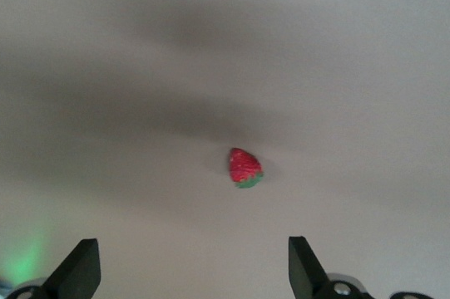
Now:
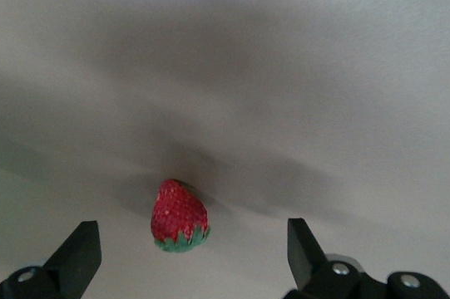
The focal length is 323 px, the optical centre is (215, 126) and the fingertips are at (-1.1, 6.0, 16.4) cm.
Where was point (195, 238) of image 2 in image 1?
[256, 178]
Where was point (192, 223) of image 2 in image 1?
[253, 170]
